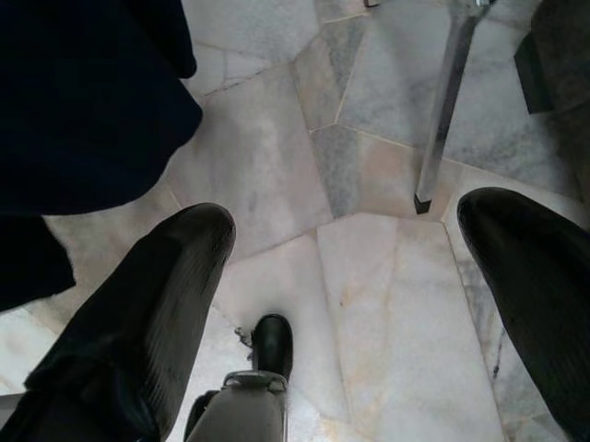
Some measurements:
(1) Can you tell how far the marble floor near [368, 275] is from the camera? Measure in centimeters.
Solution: Roughly 67.1 cm.
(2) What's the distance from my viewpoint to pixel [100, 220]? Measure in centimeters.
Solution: Roughly 68.3 cm.
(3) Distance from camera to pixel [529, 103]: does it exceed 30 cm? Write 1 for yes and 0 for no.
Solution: 1
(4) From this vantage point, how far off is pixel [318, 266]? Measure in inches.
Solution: Roughly 26.7 in.
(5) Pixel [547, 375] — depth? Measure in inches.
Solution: Roughly 2.8 in.
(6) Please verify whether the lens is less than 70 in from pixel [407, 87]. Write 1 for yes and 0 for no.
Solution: 1
